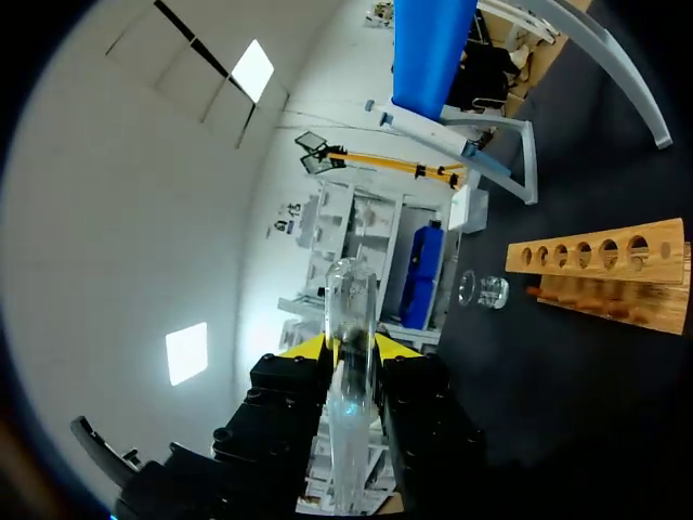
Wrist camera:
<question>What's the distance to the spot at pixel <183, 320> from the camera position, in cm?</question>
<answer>170.4 cm</answer>
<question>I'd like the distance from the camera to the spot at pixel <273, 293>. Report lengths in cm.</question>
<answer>252.7 cm</answer>
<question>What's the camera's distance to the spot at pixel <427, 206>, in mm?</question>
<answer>2207 mm</answer>
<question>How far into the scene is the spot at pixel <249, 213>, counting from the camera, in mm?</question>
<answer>2566 mm</answer>
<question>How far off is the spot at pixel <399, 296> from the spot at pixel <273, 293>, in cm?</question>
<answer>141.9 cm</answer>
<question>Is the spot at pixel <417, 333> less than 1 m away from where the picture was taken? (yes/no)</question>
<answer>no</answer>
